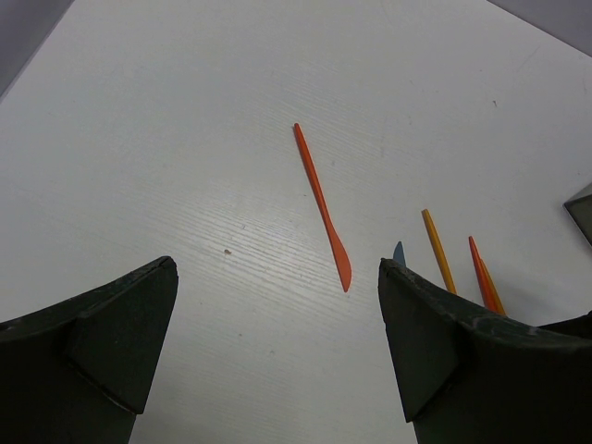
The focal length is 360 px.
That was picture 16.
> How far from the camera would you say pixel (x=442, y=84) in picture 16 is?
approximately 18.4 inches
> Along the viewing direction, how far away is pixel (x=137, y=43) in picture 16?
approximately 15.1 inches
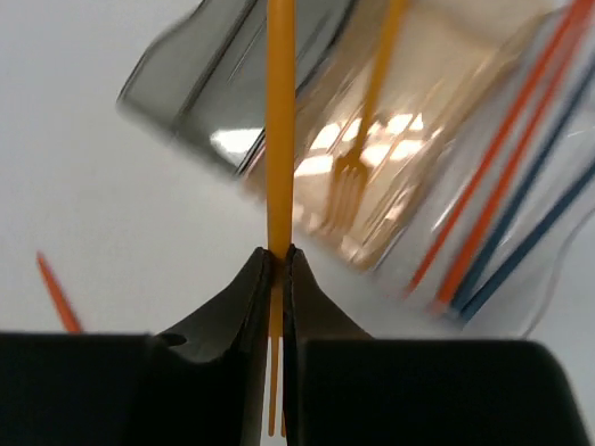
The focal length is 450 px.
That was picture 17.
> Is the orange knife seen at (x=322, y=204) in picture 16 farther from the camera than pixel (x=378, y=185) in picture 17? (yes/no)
yes
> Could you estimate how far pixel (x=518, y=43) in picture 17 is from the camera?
approximately 10.6 inches
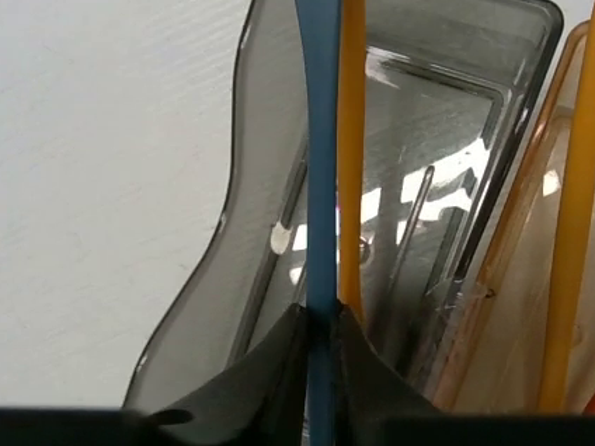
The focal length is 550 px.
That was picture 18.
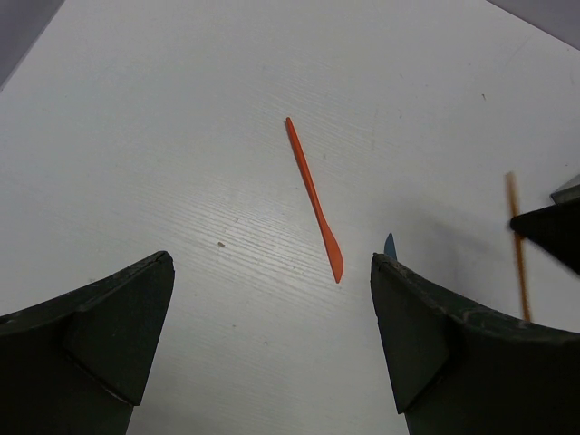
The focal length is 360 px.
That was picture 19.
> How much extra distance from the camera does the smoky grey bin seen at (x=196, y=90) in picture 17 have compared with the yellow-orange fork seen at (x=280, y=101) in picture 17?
approximately 6.7 inches
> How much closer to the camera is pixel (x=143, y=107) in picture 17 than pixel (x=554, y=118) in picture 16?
7.7 inches
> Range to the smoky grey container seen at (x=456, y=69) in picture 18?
approximately 7.6 inches
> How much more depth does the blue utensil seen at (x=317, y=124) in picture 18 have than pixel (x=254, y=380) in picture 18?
approximately 1.8 inches
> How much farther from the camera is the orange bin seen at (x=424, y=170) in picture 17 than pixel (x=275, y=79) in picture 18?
4.8 inches
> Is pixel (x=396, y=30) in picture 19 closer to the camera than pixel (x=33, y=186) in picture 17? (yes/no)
no
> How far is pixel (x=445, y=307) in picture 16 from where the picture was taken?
approximately 3.6 inches
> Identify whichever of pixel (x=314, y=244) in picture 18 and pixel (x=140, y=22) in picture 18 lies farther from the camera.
pixel (x=140, y=22) in picture 18
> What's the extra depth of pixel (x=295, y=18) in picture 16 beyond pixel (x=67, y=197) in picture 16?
approximately 4.2 inches
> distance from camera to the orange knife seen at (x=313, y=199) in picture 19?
approximately 15.1 inches
